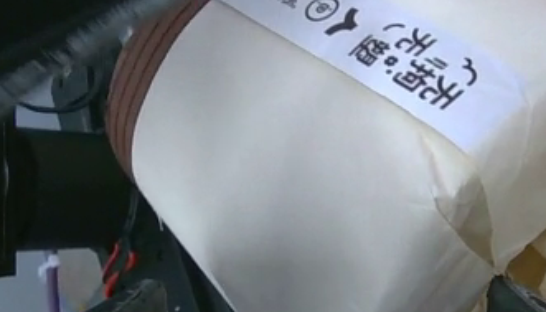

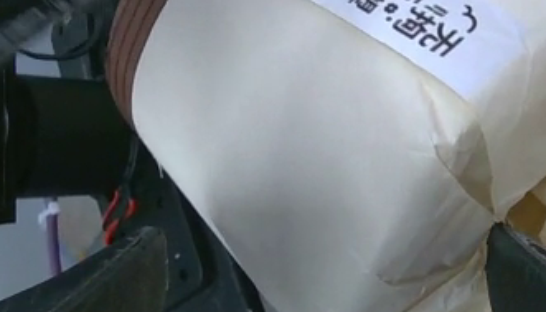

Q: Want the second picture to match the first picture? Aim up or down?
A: up
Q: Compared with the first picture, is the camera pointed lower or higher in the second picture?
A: lower
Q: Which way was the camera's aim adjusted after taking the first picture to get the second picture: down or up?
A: down
